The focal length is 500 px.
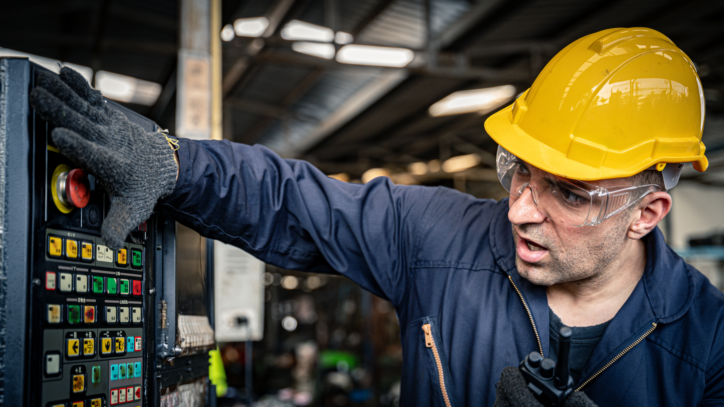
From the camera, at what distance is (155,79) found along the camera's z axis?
6.10m

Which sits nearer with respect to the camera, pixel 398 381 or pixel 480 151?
pixel 398 381

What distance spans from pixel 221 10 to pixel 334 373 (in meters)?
3.94

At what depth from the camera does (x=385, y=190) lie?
4.55 ft

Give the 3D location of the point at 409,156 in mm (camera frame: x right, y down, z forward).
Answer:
(778, -763, 8164)

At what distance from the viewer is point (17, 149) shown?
662mm

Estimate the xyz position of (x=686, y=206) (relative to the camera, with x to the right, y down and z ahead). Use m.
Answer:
(7.60, 0.08, 11.76)

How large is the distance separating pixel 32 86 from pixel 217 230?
514mm

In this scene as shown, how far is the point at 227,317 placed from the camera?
10.1 ft

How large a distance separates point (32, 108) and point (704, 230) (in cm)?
1421

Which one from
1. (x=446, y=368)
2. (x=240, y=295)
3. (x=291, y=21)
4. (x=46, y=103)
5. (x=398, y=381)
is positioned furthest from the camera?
(x=398, y=381)

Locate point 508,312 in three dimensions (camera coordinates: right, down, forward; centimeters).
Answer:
(37, 27, 125)

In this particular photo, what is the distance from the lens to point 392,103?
6059 mm

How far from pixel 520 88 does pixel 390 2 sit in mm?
1858

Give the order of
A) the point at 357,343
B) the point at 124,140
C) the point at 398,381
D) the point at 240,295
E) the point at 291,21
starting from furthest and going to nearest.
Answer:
1. the point at 357,343
2. the point at 398,381
3. the point at 291,21
4. the point at 240,295
5. the point at 124,140

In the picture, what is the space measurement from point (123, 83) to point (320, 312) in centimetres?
515

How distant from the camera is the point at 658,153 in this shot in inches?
44.9

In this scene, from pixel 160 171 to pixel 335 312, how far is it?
8338 millimetres

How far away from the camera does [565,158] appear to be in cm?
114

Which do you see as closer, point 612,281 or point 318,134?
point 612,281

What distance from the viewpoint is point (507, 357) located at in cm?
121

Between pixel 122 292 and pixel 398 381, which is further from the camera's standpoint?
pixel 398 381

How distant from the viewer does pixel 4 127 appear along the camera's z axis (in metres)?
0.66
